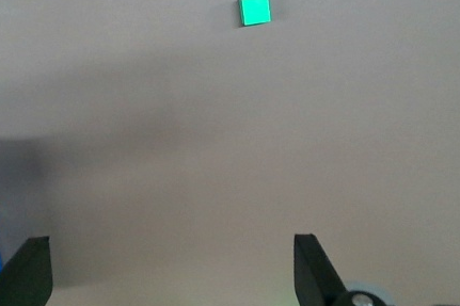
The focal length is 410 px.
tool tip to the green cube, distance please
Give it in m. No need to be exact. 0.43
